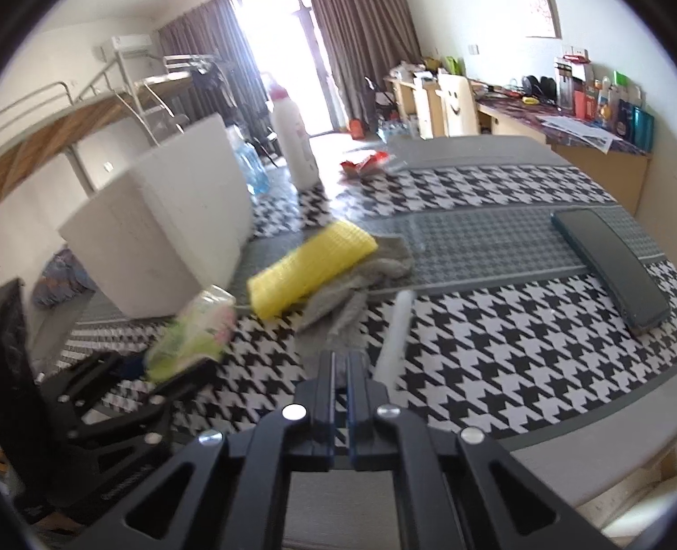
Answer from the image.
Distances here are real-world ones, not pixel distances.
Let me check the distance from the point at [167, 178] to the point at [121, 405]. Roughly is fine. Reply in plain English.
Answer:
Close to 22 cm.
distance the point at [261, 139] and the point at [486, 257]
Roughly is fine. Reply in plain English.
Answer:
roughly 316 cm
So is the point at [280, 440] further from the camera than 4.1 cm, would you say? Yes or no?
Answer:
yes
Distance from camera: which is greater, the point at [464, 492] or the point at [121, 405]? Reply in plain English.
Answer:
It would be the point at [121, 405].
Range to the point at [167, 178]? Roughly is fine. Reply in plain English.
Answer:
It's roughly 19 cm from the lens.
